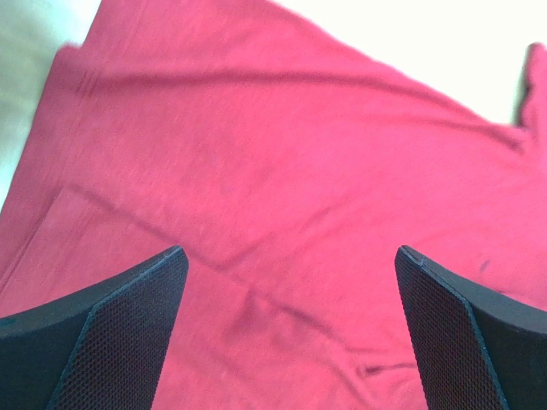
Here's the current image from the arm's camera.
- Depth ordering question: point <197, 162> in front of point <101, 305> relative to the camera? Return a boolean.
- false
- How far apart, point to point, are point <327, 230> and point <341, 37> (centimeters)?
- 16.4 cm
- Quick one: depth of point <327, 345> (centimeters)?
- 31.9 cm
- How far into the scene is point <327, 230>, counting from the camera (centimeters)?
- 31.4 cm
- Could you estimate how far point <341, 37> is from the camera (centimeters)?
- 31.2 cm
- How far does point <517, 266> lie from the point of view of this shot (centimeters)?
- 38.3 cm
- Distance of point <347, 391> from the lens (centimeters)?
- 32.6 cm
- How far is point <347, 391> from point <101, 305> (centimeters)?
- 29.5 cm
